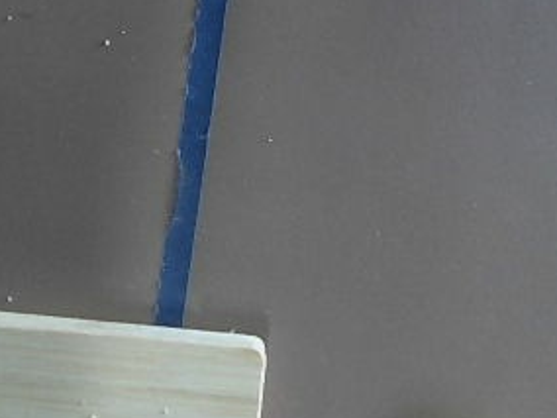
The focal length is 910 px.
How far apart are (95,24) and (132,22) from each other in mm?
13

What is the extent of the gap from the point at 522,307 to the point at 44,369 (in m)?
0.169

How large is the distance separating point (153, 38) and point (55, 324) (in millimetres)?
105

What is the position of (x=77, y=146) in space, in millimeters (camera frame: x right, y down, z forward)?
(-70, -22, 320)

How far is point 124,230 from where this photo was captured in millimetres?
324

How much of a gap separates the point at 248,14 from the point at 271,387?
0.133 metres

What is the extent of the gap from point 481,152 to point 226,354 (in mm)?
114

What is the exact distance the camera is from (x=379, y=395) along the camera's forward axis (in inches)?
13.16

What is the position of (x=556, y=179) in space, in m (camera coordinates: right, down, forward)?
(0.100, -0.011, 0.324)

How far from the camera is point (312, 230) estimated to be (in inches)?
12.81

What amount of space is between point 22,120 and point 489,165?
0.544 feet

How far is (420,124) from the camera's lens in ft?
1.052

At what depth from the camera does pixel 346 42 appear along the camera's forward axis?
1.036ft

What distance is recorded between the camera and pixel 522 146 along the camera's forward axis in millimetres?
322

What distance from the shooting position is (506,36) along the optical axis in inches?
12.46

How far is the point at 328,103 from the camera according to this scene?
1.046ft

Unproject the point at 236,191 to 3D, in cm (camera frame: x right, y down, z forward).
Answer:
(-1.5, -0.6, 32.3)

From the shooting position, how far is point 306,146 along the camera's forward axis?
321mm
